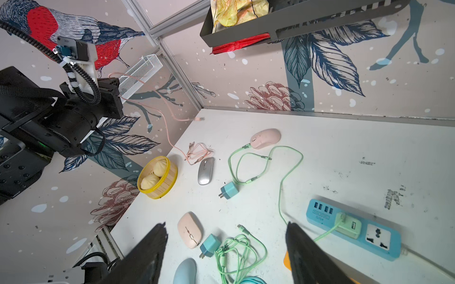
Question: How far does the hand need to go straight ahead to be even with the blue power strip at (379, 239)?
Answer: 13.6 cm

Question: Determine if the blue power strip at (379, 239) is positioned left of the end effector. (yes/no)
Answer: no

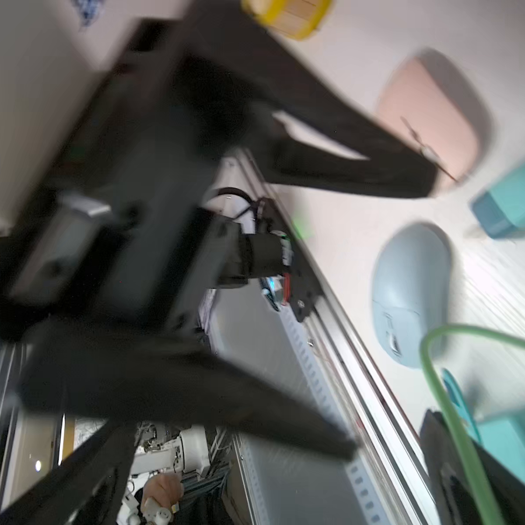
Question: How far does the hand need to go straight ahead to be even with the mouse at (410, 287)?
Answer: 13.3 cm

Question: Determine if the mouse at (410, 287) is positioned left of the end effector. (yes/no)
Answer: no

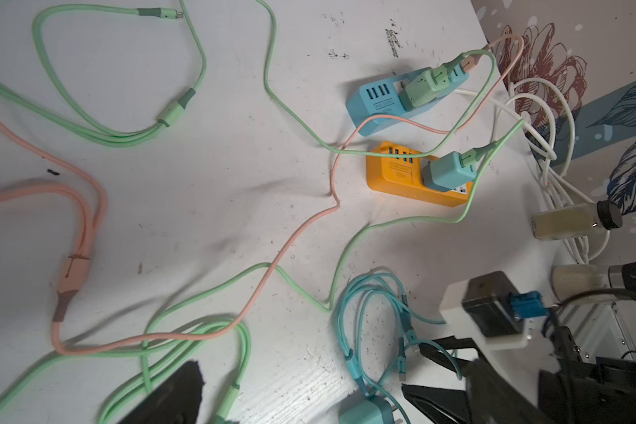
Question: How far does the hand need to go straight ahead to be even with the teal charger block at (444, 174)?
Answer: 23.9 cm

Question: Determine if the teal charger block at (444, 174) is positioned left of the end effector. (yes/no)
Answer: no

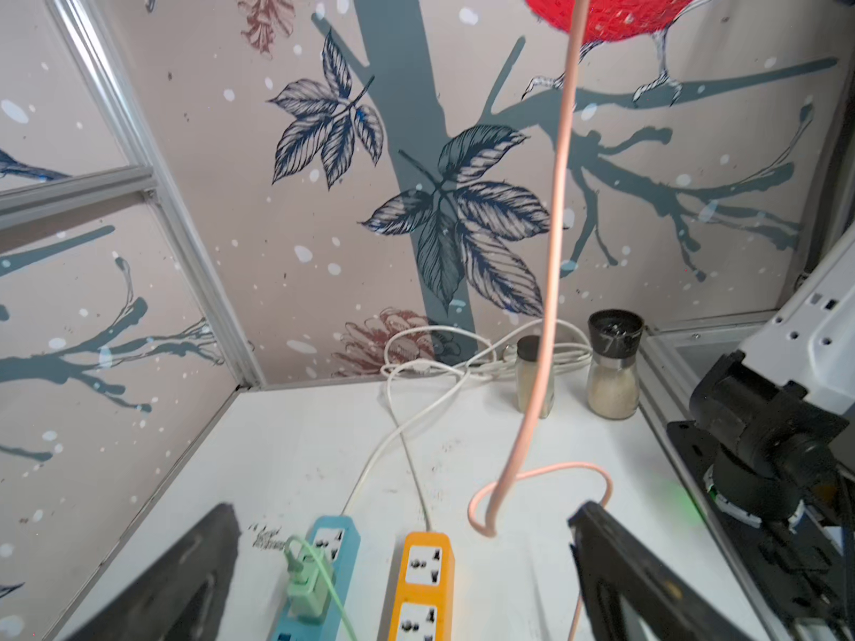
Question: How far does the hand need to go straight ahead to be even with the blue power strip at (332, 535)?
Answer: 19.3 cm

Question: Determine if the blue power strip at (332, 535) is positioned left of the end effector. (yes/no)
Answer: yes

